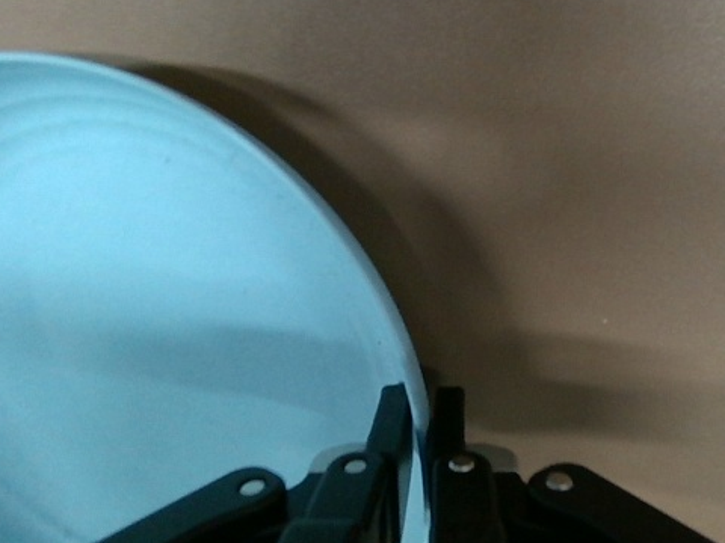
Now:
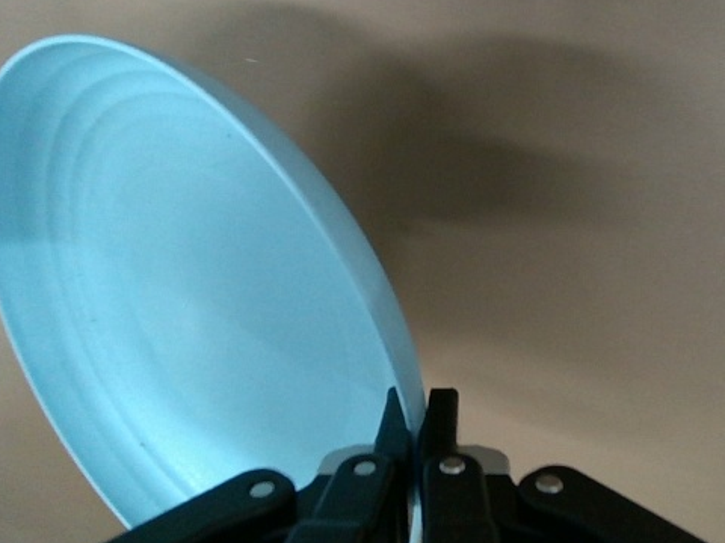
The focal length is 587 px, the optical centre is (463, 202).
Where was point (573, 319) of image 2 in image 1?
hidden
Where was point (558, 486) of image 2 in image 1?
on the gripper
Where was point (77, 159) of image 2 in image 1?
out of view
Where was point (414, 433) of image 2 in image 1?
on the gripper
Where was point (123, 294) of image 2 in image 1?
out of view
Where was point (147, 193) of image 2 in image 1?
out of view
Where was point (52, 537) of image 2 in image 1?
out of view
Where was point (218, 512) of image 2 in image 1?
on the gripper
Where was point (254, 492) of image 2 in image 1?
on the gripper
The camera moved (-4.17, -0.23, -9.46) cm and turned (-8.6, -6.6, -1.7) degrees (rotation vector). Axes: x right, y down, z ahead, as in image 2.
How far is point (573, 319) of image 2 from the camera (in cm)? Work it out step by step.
In image 1: hidden, so can't triangulate
Depth ≈ 26.9 cm
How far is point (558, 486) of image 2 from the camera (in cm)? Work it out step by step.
In image 1: it moves with the camera, so can't triangulate
Depth ≈ 10.7 cm
